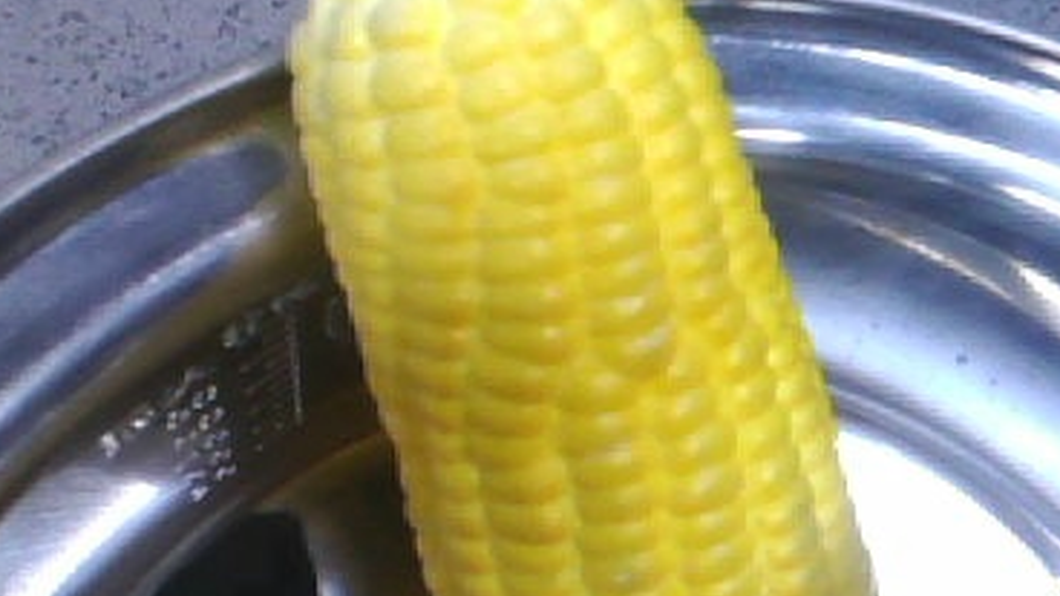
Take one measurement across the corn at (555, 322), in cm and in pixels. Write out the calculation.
True size ≈ 4.1 cm
Edges: (370, 377), (779, 257)
Size in pixels = √((779 - 370)² + (377 - 257)²) = 426 px
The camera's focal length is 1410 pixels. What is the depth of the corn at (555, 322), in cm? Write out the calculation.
Distance from the camera = focal length × true size / size in pixels = 1410 × 4.1 / 426 = 13.6 cm
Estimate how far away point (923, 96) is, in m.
0.177
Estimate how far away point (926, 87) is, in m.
0.177
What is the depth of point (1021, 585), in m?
0.214
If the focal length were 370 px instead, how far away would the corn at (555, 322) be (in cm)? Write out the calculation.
Distance from the camera = focal length × true size / size in pixels = 370 × 4.1 / 426 = 3.6 cm
